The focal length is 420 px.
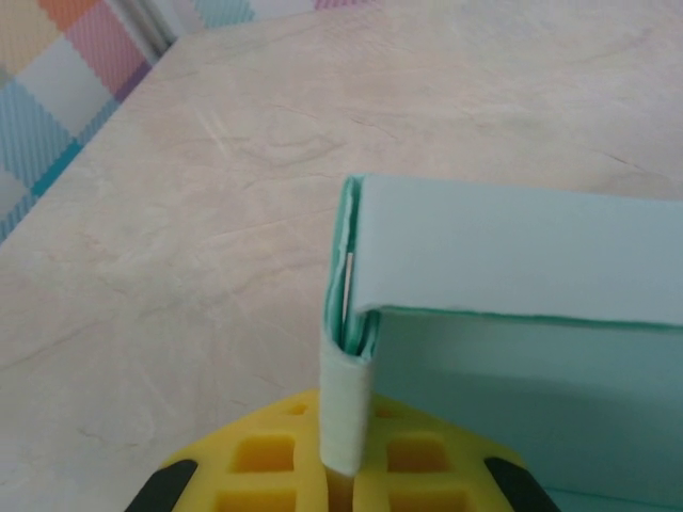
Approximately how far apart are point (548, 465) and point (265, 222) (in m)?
0.233

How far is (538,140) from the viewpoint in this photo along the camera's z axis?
280 mm

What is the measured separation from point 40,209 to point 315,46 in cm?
33.3

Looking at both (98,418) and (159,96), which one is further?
(159,96)

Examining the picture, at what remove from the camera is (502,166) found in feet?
0.903

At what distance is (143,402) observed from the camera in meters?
0.254

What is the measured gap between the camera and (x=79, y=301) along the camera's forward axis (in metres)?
0.324

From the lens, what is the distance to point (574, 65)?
31.0cm

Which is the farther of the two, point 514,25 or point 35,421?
point 514,25

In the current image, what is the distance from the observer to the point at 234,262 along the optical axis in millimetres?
298

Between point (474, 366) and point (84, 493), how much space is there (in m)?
0.235

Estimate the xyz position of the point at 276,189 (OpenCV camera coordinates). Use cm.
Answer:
(-4.6, -5.4, 33.1)

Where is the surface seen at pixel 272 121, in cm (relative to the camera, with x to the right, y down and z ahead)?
(-5.8, -12.6, 38.8)

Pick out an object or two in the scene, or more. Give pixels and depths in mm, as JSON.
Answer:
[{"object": "paper box", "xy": [348, 400], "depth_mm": 56}, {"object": "panel", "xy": [523, 250], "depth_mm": 57}]

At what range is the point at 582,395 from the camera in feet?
0.396

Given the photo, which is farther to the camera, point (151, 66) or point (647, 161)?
point (151, 66)

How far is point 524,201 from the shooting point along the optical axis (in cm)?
6.6

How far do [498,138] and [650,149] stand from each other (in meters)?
0.088
